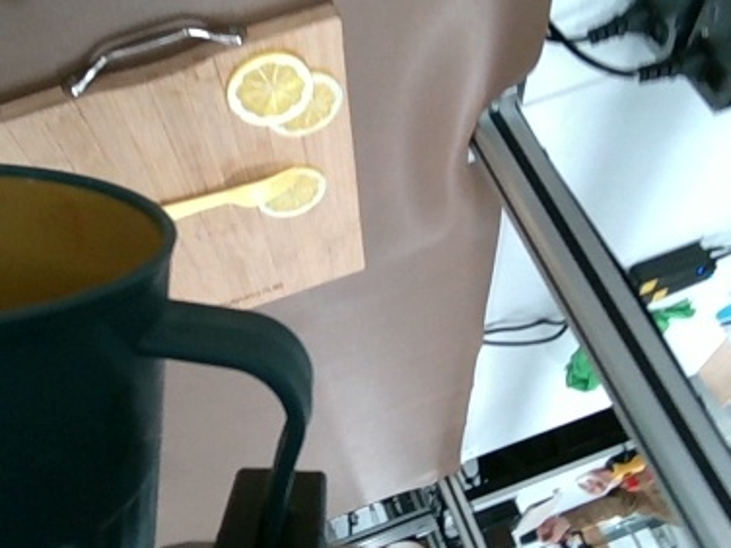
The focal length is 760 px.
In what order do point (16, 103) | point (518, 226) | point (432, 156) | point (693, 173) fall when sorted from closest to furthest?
point (16, 103), point (518, 226), point (432, 156), point (693, 173)

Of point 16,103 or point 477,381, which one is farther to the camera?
point 477,381

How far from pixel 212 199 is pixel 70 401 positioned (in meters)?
0.480

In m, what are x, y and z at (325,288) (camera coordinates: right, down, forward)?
(-0.043, 0.015, 0.799)

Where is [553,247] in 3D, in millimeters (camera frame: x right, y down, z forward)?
(139, -20, 567)

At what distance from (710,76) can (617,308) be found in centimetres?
18.1

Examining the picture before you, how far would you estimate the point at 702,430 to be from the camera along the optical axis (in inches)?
19.36

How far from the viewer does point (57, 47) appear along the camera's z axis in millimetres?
433

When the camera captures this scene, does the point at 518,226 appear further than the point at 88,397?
Yes

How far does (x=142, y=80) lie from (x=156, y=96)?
0.014m

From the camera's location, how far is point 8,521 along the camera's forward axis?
3.98 inches

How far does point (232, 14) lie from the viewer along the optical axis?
460 mm

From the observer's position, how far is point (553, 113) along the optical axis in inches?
27.39

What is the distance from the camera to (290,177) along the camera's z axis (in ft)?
1.909

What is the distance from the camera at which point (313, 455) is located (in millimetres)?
1268

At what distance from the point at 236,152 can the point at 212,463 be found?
0.710 metres

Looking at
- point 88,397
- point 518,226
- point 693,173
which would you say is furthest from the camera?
point 693,173

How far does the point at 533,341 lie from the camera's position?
3.514 ft

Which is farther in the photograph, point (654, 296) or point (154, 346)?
point (654, 296)

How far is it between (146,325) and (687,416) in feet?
1.513

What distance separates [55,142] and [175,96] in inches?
3.28

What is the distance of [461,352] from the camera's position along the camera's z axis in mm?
1107

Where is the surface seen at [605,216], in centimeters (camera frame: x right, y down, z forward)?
(28.9, -7.0, 92.3)
